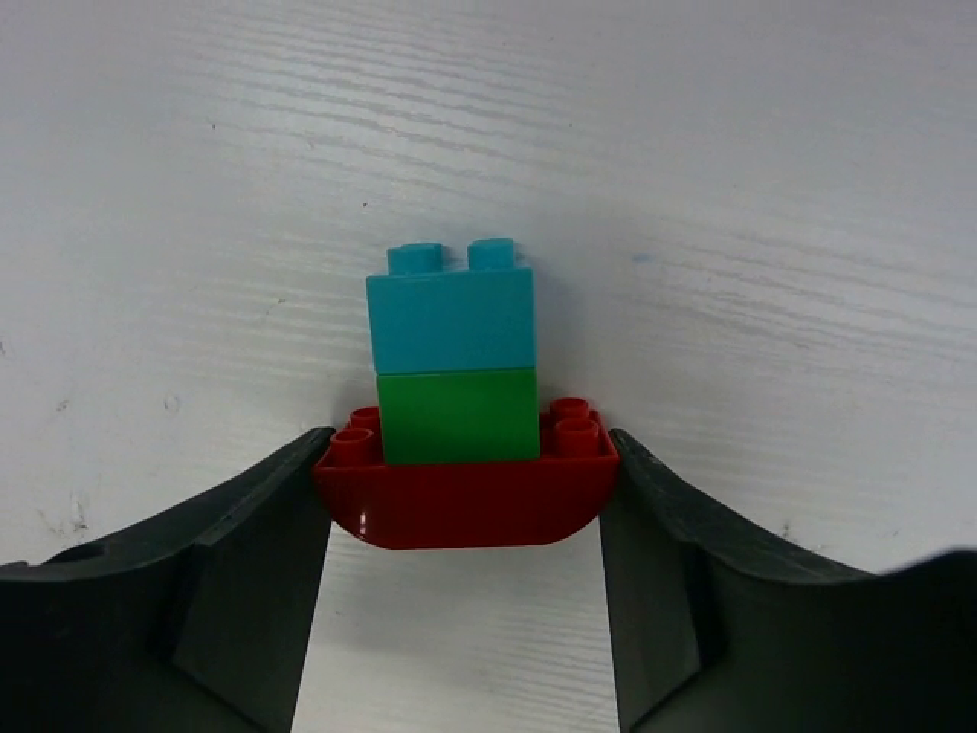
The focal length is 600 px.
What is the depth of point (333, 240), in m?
0.140
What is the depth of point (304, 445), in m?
0.130
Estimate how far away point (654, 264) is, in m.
0.138
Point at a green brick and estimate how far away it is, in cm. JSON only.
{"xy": [449, 416], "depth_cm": 11.7}
